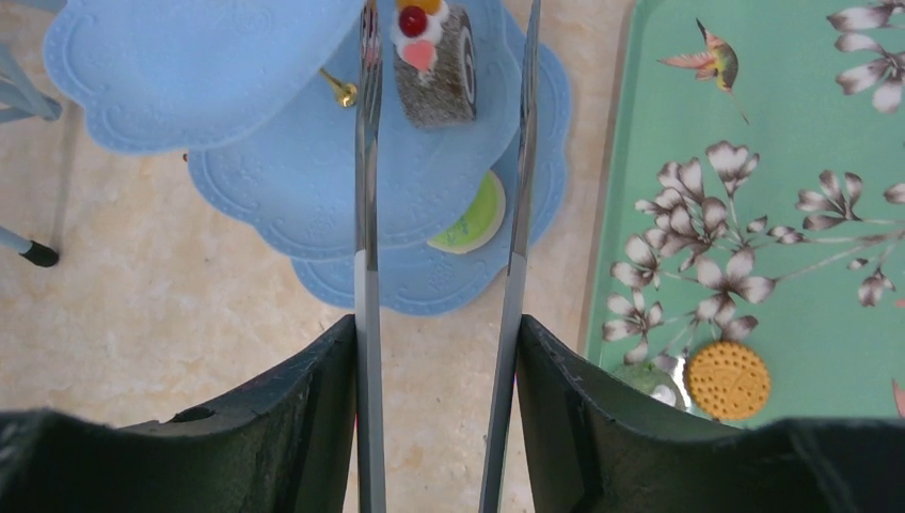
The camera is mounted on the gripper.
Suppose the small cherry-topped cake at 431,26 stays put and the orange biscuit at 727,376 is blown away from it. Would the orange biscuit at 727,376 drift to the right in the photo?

yes

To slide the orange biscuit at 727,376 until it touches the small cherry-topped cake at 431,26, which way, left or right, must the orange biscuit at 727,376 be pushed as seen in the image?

left

